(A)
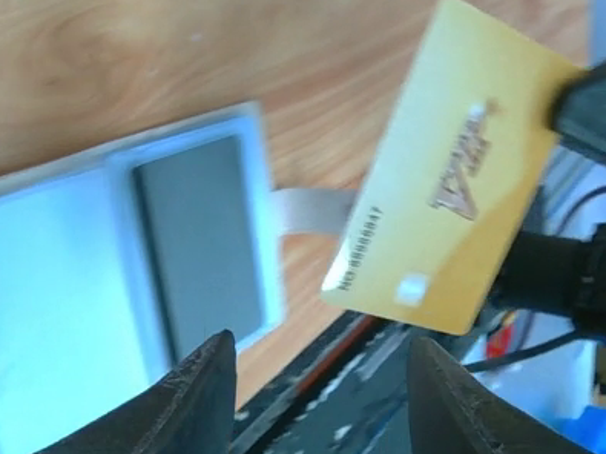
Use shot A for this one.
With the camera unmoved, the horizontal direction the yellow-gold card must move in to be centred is left.
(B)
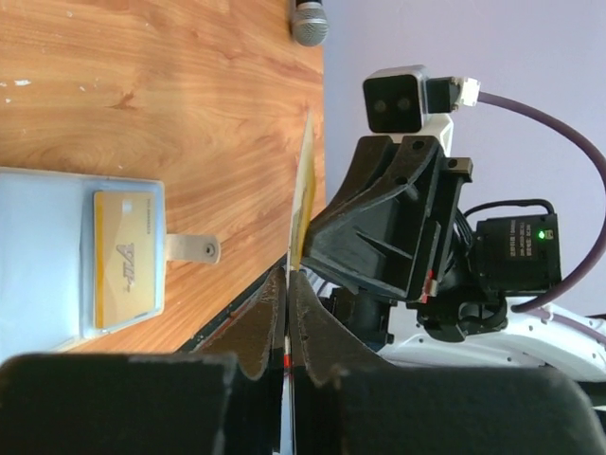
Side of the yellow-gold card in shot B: left.
